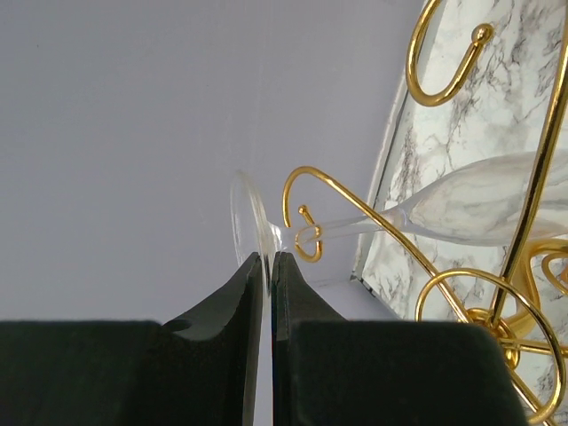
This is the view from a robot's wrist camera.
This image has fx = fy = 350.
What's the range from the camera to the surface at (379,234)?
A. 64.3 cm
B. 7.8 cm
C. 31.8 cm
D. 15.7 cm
A.
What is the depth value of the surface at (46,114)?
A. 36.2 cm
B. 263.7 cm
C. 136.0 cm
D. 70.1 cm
A.
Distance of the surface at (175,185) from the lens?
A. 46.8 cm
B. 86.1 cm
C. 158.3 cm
A.
